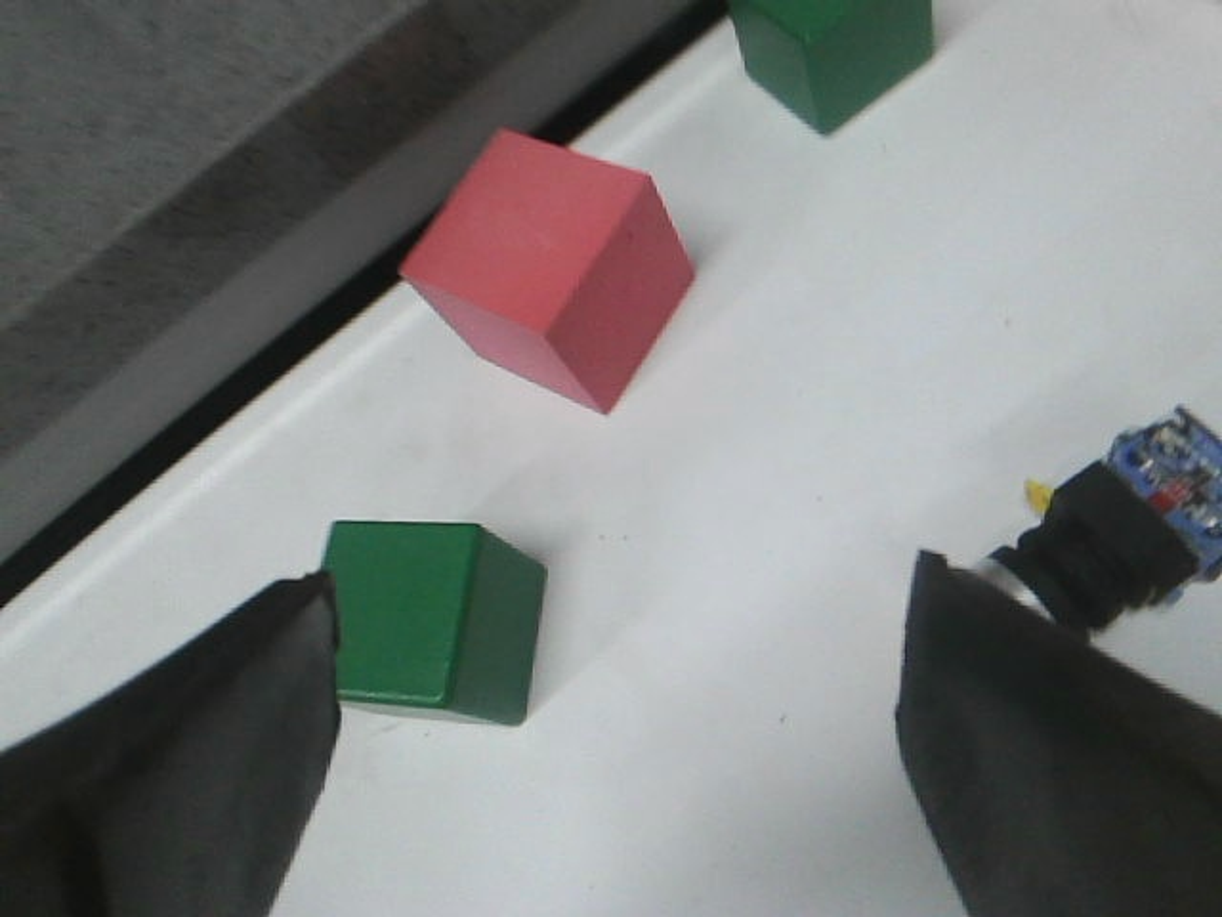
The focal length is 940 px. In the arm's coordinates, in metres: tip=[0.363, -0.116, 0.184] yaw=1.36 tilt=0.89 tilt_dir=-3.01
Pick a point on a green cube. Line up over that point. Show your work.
Green cube: pixel (430, 621)
Going straight down, the gripper lands at: (811, 798)
Error right in the image ≈ -0.085 m
Error up in the image ≈ 0.038 m
Image right, in the arm's axes = (cos(yaw), sin(yaw)) = (cos(1.36), sin(1.36)) = (0.209, 0.978)
Image up, in the arm's axes = (-sin(yaw), cos(yaw)) = (-0.978, 0.209)
Move = error right · image right + error up · image up = -0.085 · (0.209, 0.978) + 0.038 · (-0.978, 0.209) = (-0.055, -0.075) m
Target = tip + move = (0.363, -0.116) + (-0.055, -0.075) = (0.308, -0.191) m
Distance to move = √((-0.055)² + (-0.075)²) = 0.093 m
Already lined up (within 0.02 m)? 0.093 ≥ 0.02, so no
